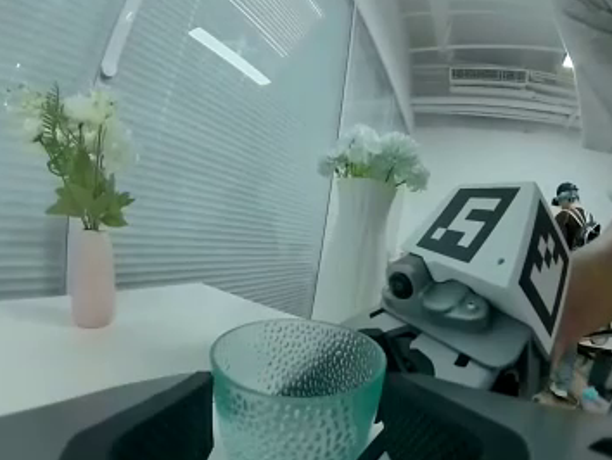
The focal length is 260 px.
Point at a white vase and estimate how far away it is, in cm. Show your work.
Pixel: (355, 265)
Endpoints: (327, 246), (385, 255)
Size in the image = √((385 − 327)² + (255 − 246)²) = 59 px
Real size ≈ 7.2 cm
Depth = focal length × real size / size in the image = 260 × 7.2 / 59 = 31.7 cm
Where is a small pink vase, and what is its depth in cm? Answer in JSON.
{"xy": [94, 256], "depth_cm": 27.6}
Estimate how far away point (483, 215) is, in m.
0.123
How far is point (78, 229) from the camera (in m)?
0.278
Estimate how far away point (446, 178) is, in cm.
300.2
